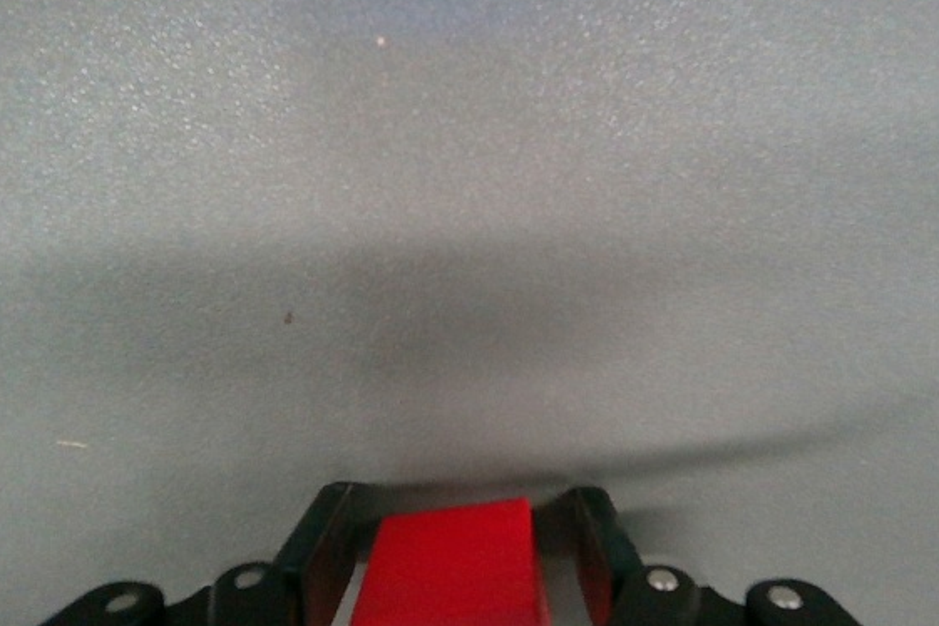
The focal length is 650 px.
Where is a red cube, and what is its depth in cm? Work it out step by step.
Pixel: (449, 621)
Edges: (352, 622), (543, 596)
Apparent size = √((543 − 352)² + (622 − 596)²) = 193 px
Real size ≈ 3.5 cm
Depth = focal length × real size / apparent size = 650 × 3.5 / 193 = 11.8 cm
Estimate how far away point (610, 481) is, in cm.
14.6
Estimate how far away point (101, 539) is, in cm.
14.9
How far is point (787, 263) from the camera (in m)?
0.14
